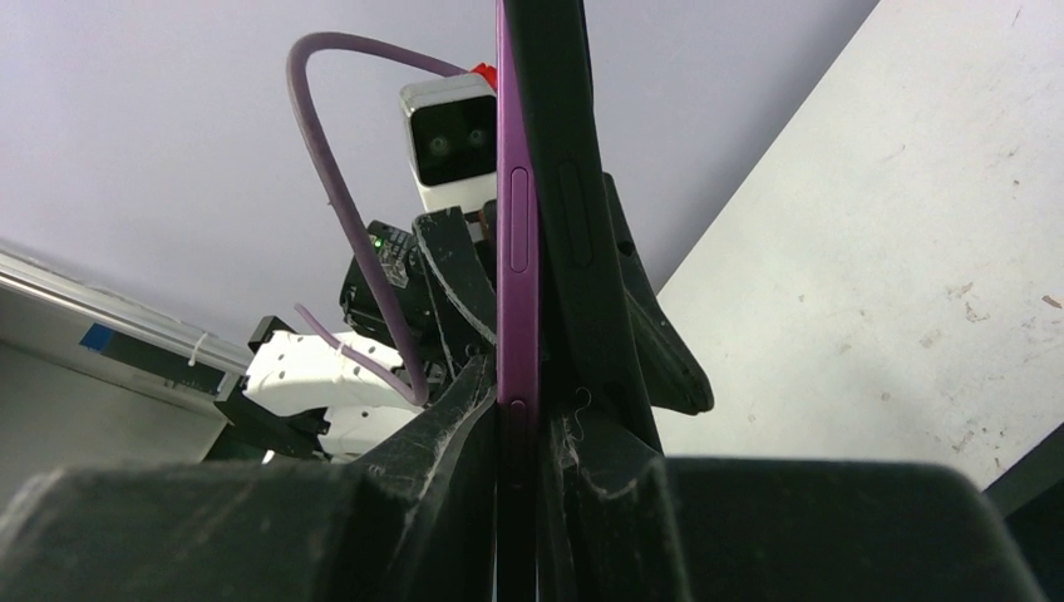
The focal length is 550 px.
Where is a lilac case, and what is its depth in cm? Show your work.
Position in the image: (518, 218)
Edge pixels: (518, 88), (518, 487)
Apparent span = 487 - 88 = 399 px
True span: about 7.3 cm
Depth = focal length * true span / apparent span = 550 * 7.3 / 399 = 10.1 cm
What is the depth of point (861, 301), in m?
0.441
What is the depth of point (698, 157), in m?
0.705
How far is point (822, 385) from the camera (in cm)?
44.0
